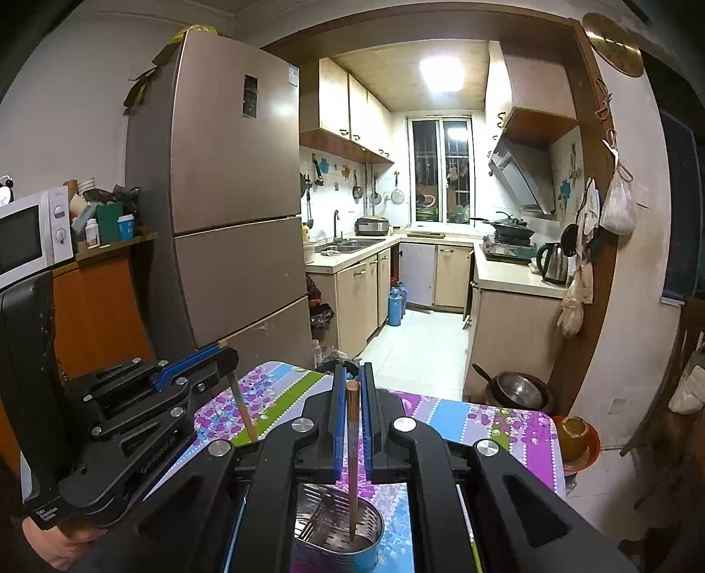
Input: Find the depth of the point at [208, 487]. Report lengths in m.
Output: 0.05 m
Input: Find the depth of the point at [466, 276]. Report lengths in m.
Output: 2.54 m
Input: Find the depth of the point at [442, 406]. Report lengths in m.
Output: 0.54 m
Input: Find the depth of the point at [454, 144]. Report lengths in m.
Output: 2.66 m
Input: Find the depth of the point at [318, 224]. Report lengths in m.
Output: 2.30 m
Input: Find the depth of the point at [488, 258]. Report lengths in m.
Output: 1.65 m
